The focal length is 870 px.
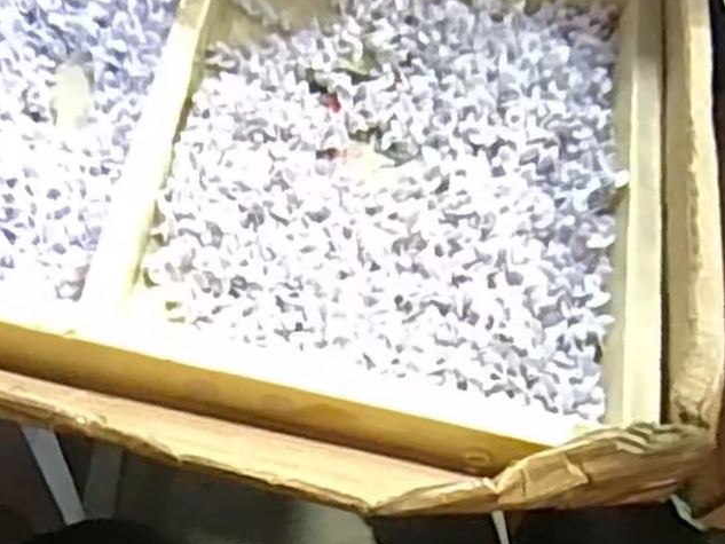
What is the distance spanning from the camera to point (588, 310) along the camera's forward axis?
0.286 metres

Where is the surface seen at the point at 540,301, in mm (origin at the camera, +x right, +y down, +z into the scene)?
(53, 11, 282)

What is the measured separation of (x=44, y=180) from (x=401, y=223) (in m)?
0.117

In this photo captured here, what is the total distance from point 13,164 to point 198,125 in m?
0.065

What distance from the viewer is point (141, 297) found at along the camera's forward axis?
0.266m

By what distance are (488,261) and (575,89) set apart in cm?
7.9

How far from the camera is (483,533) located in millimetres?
968

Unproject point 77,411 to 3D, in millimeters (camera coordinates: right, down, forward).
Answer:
(-76, 37, 220)

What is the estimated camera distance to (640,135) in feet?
1.036

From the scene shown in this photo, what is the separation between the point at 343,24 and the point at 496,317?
13.3 centimetres

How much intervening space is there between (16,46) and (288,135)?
9.9 centimetres

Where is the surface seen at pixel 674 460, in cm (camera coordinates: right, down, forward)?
(8.0, 5.1, 24.2)

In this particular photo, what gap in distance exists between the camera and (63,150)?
28.2cm

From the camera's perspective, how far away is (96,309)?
245 mm

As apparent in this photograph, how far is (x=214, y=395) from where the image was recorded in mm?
249

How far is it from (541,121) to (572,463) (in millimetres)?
127

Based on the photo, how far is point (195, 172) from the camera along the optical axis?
0.290m

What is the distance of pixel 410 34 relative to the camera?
33.7 centimetres
